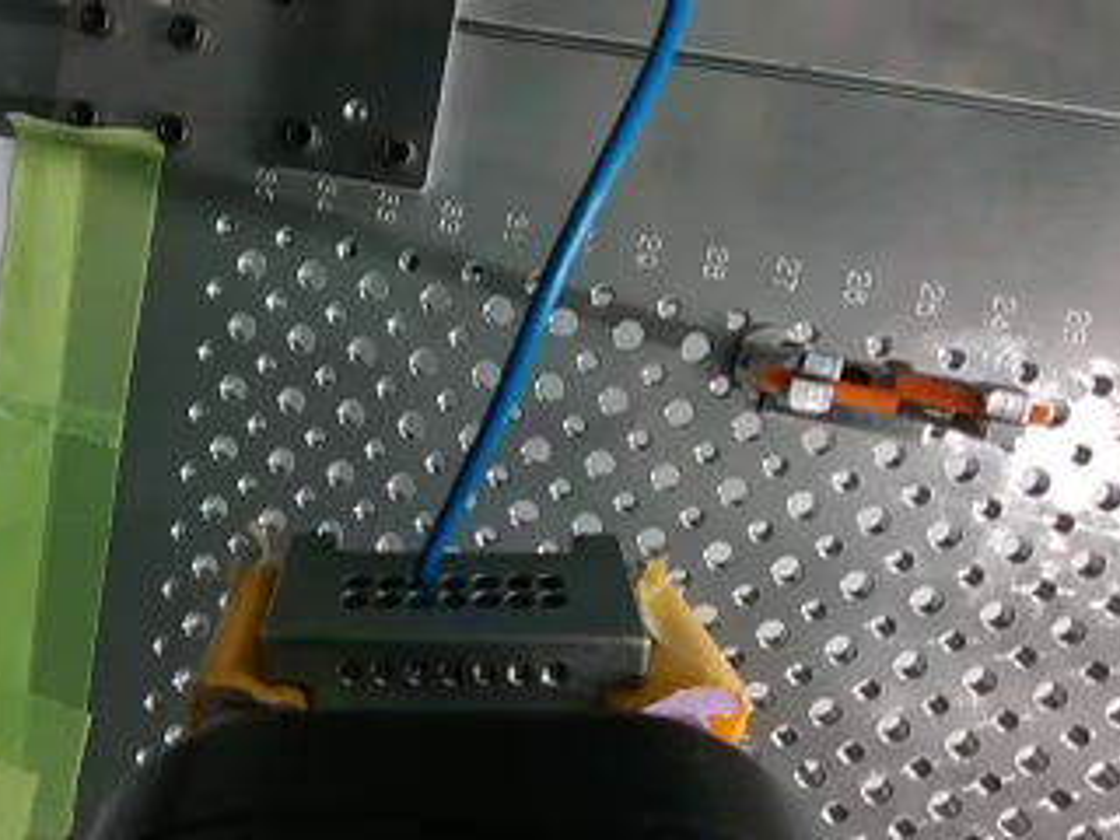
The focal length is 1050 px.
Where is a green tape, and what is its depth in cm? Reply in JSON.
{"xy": [85, 180], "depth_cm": 33.9}
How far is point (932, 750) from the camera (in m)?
0.317
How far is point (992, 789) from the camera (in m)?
0.316
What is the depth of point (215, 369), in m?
0.339
